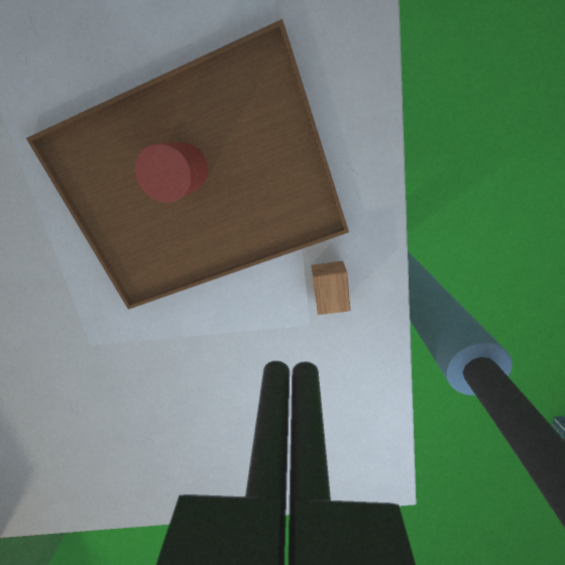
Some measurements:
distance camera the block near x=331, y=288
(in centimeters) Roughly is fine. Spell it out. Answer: forty-four centimetres
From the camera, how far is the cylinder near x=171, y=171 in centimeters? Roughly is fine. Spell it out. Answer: thirty-five centimetres
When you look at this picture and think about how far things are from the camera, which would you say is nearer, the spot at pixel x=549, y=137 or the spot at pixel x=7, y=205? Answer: the spot at pixel x=7, y=205
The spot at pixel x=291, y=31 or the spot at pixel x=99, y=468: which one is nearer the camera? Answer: the spot at pixel x=291, y=31
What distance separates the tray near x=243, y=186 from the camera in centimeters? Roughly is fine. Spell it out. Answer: forty-three centimetres
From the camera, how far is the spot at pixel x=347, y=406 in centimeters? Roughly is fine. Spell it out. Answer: fifty-six centimetres
